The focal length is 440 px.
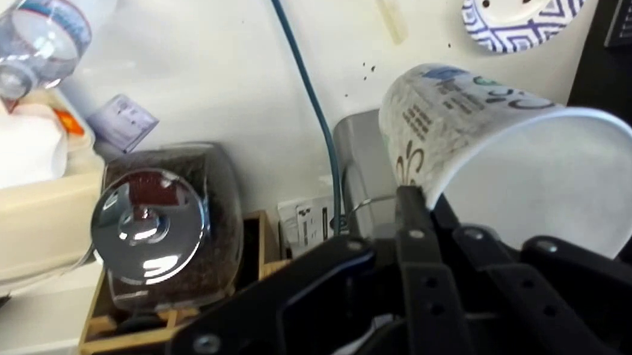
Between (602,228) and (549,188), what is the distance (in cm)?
2.7

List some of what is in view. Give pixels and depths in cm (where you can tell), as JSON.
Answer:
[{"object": "cup", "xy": [514, 158], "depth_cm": 20.3}, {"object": "cable", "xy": [297, 53]}]

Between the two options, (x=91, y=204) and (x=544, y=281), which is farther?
(x=91, y=204)

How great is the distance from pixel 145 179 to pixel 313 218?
11.78 inches

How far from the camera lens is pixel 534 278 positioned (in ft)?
0.318

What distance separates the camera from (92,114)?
0.587m

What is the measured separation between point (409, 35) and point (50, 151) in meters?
0.466

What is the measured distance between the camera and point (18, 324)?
790mm

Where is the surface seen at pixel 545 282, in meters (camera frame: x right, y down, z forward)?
(0.051, 0.023, 0.095)

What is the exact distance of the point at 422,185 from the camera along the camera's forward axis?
0.524ft

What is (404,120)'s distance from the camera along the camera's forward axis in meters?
0.199

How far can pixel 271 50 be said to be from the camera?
1.786 feet

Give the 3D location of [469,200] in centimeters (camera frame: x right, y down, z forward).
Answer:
(7.6, 1.2, 21.5)

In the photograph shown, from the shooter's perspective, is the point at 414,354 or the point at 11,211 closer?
the point at 414,354

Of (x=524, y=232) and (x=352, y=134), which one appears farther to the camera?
(x=352, y=134)

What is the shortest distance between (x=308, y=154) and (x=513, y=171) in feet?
1.553

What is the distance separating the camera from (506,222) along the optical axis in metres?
0.209

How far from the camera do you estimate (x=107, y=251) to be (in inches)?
19.91
